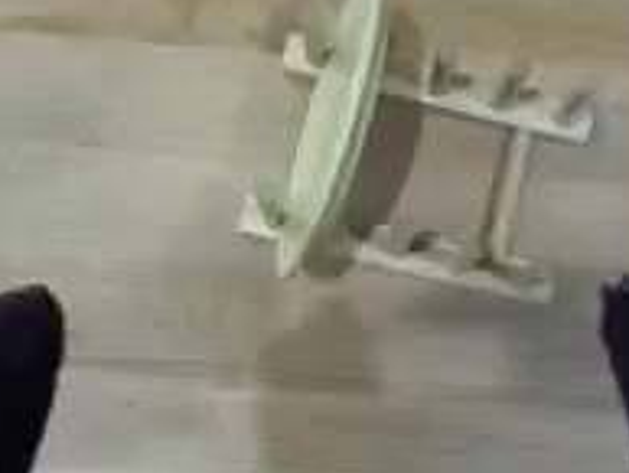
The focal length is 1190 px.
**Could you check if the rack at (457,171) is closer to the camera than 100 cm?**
yes

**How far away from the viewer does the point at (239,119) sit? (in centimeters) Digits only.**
49.0

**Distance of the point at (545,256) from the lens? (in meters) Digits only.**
0.482

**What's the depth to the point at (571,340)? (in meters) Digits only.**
0.478

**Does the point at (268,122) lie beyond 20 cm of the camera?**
yes

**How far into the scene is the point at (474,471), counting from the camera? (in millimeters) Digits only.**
474

